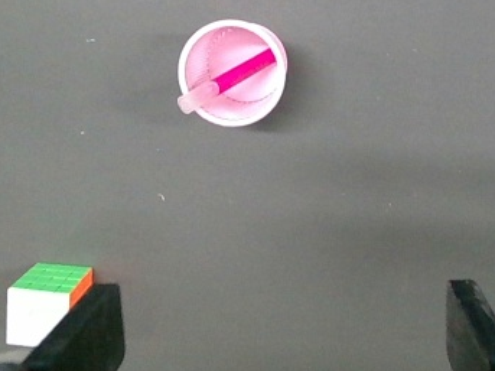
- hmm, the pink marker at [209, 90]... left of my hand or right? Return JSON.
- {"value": "left"}
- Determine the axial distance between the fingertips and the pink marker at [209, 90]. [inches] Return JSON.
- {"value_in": 12.5}
